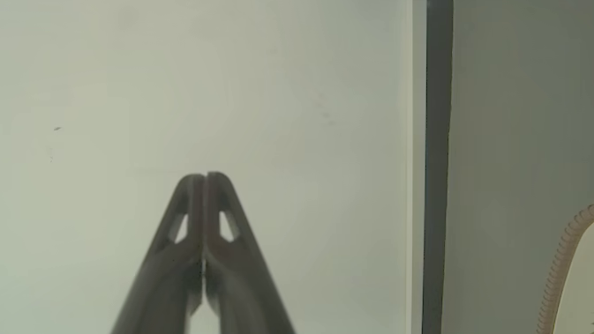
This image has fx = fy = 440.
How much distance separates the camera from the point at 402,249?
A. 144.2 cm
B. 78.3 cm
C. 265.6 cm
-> B.
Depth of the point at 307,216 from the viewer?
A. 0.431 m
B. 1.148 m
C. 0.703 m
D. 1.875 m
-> C.
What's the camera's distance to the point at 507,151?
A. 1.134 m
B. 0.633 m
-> B.
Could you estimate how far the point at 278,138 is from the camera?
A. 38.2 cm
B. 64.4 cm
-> B.
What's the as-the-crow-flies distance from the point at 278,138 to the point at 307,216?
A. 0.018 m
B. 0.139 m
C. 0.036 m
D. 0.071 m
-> B.
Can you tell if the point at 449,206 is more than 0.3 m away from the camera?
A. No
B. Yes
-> B.
